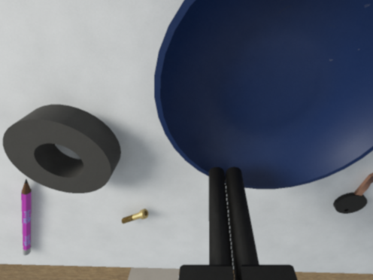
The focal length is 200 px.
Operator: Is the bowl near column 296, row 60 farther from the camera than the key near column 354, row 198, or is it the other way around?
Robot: key
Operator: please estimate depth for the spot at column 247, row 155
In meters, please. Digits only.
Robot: 0.138
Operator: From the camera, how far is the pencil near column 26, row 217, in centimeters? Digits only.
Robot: 22.2
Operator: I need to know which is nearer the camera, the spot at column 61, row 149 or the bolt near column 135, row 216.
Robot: spot at column 61, row 149
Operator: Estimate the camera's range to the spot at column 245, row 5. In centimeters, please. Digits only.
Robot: 8.5
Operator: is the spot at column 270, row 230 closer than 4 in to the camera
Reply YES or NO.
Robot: NO
